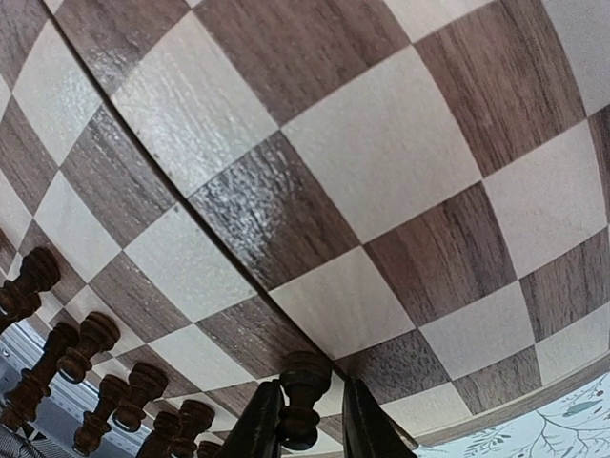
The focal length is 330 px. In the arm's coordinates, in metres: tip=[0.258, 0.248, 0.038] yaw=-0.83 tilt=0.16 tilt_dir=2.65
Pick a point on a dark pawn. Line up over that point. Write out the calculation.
Dark pawn: at (303, 395)
Going straight down, the gripper lands at: (310, 393)
Gap right in the image ≈ -0.002 m
Gap up in the image ≈ 0.008 m
Image right, in the arm's axes = (cos(yaw), sin(yaw)) = (cos(-0.83), sin(-0.83)) = (0.675, -0.738)
Image up, in the arm's axes = (-sin(yaw), cos(yaw)) = (0.738, 0.675)
Move = gap right × image right + gap up × image up = -0.002 × (0.675, -0.738) + 0.008 × (0.738, 0.675) = (0.005, 0.007) m
Target = tip + move = (0.258, 0.248) + (0.005, 0.007) = (0.263, 0.255) m
Distance to move = √(0.005² + 0.007²) = 0.009 m
Lined up before the move (within 0.02 m)? 0.009 < 0.02, so yes
